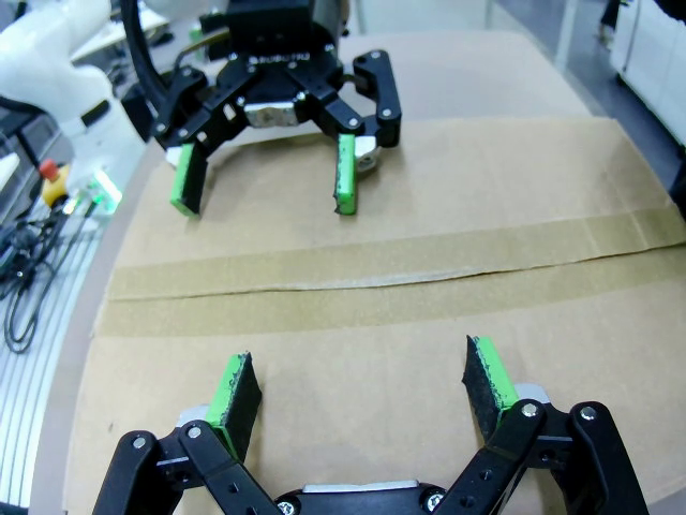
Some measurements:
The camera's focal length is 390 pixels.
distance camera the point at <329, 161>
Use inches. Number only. 9.1
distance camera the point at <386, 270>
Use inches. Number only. 7.1
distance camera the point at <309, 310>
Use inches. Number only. 6.8
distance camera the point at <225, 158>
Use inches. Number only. 9.8
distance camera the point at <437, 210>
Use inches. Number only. 7.7
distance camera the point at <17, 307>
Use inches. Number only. 20.2
